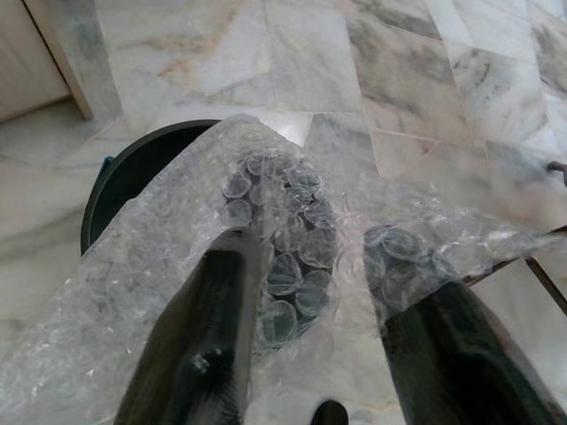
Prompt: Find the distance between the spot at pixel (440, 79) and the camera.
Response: approximately 98.9 cm

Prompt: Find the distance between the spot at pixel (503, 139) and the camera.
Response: approximately 99.6 cm

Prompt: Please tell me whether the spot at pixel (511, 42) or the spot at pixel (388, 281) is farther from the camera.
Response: the spot at pixel (511, 42)

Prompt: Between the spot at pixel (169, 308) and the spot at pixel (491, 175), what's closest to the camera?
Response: the spot at pixel (169, 308)

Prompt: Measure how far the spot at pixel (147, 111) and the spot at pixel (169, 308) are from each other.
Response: approximately 75.8 cm

